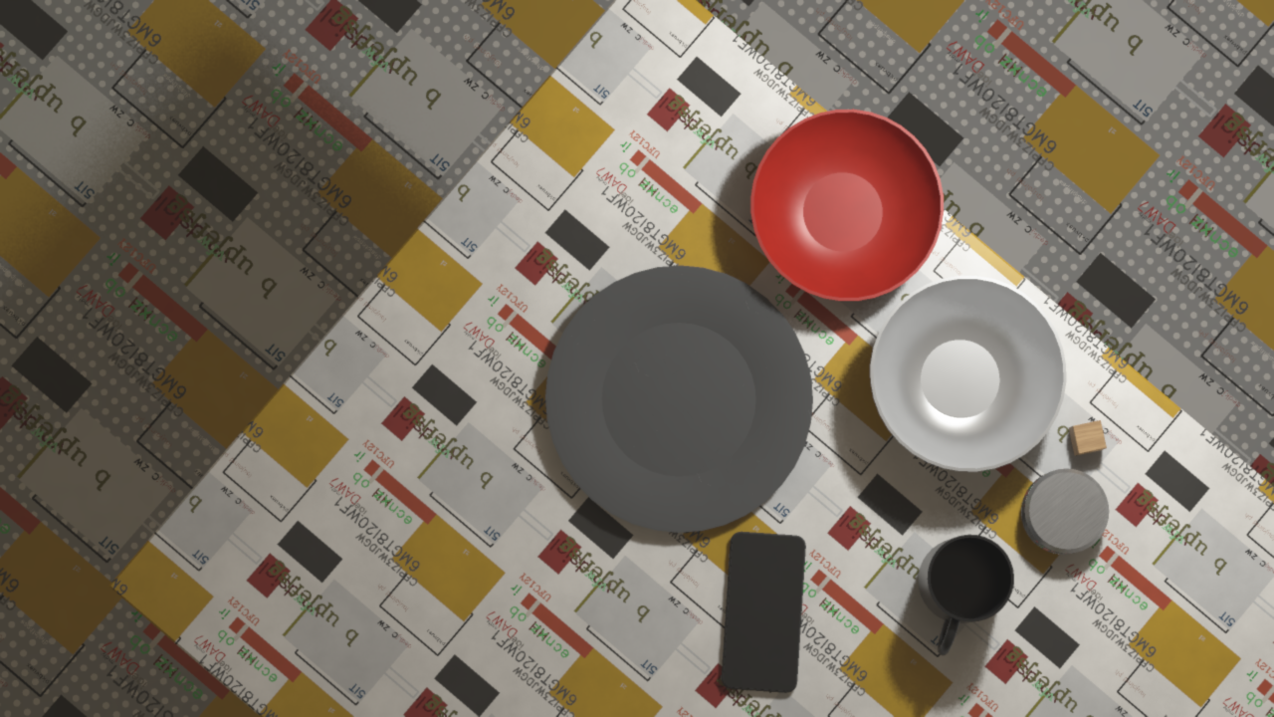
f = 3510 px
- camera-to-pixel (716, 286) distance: 3.55 metres
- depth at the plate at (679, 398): 3.55 metres
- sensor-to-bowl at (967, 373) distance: 3.56 metres
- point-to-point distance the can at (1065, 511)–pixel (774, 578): 0.30 metres
